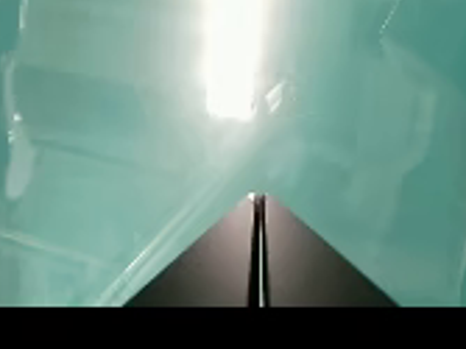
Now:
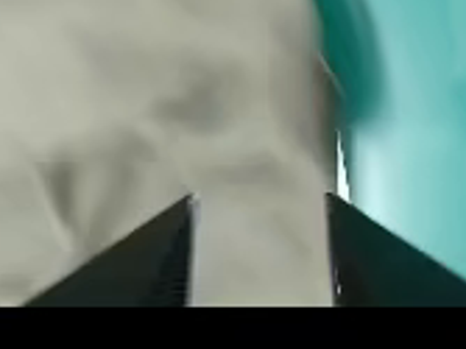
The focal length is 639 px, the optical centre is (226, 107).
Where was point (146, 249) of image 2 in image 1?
on the gripper
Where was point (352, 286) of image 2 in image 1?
on the gripper
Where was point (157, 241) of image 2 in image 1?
on the gripper
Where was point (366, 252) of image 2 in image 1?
on the gripper
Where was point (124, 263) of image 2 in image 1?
on the gripper
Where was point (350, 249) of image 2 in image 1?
on the gripper
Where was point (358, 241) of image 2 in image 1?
on the gripper
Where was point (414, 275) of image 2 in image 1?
on the gripper
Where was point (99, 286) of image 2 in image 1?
on the gripper
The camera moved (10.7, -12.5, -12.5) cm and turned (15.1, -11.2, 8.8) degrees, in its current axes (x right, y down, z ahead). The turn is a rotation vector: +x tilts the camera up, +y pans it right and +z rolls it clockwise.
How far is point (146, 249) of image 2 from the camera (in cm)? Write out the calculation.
Same point in image 1: it moves with the camera, so can't triangulate
Depth by eye: about 15.5 cm
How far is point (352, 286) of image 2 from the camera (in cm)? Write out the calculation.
Same point in image 1: it moves with the camera, so can't triangulate
Depth by eye: about 16.2 cm
